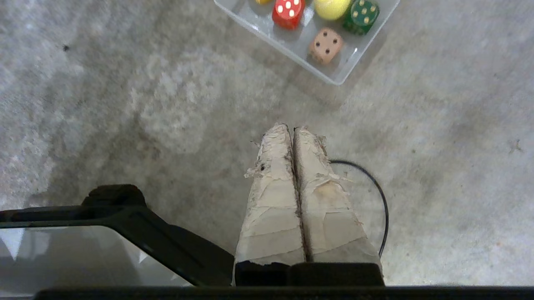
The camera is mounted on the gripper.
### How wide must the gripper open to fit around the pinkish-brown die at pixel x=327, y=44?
4.6 centimeters

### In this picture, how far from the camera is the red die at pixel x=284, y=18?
46.5 centimeters

